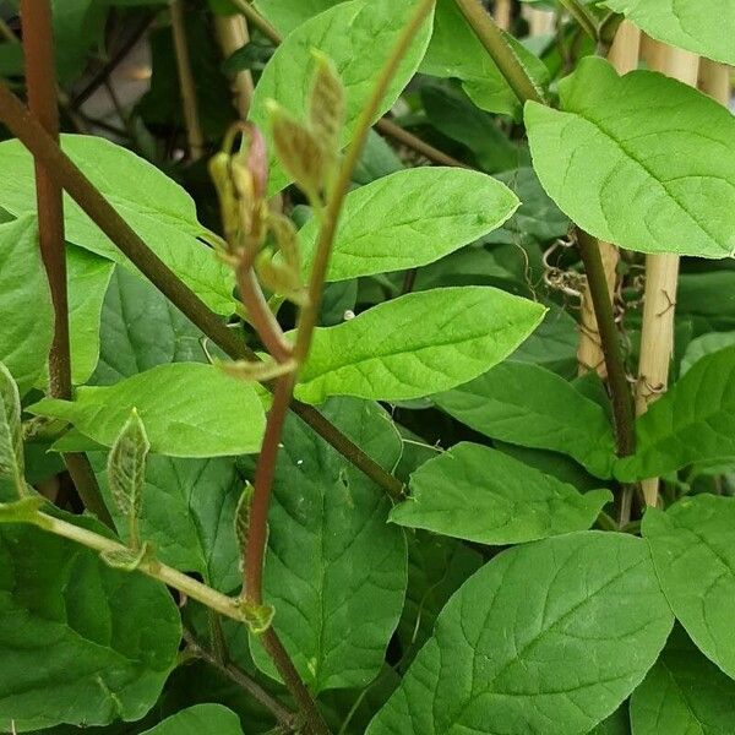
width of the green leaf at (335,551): 4.4 cm
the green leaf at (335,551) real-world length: 9.5 cm
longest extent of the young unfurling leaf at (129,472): 3.5 cm
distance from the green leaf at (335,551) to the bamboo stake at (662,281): 17.1 cm
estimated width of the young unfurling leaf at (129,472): 0.9 cm
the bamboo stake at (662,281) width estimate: 1.1 cm
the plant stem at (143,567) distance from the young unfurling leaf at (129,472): 2.4 cm
